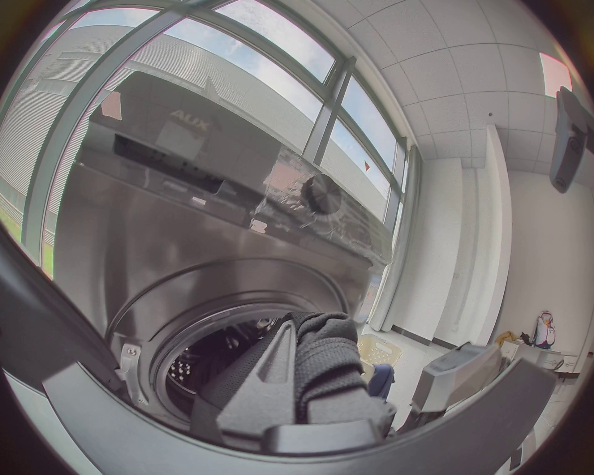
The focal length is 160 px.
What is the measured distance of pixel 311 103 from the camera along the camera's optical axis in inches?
43.58

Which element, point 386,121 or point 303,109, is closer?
point 303,109

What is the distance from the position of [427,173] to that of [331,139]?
2.046 m

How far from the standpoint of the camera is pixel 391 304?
73.36 inches

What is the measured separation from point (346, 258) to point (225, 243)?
0.672 ft

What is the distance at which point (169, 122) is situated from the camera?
0.108 metres

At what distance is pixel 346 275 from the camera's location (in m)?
0.291

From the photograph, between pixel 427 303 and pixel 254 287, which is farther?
pixel 427 303

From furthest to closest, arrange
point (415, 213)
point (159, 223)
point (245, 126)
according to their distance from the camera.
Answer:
point (415, 213)
point (245, 126)
point (159, 223)

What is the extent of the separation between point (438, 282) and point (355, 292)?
2168 millimetres

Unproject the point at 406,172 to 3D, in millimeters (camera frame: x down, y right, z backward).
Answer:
(-984, 1673, -2038)

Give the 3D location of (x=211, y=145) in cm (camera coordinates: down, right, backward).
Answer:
(-9.2, -8.6, -13.6)

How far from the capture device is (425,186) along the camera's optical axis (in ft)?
6.695

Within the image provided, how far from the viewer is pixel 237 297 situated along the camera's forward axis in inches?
7.38

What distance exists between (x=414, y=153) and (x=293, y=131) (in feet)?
6.979

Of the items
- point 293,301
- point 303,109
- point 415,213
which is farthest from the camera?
point 415,213

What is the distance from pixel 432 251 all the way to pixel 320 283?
2.332 meters

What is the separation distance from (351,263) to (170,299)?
0.286 metres

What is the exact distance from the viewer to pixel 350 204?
275 mm

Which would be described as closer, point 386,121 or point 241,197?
point 241,197

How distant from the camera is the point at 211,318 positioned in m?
0.166

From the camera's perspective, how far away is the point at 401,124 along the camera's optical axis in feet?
5.713

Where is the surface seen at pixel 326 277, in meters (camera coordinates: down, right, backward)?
(0.069, 0.051, -0.264)
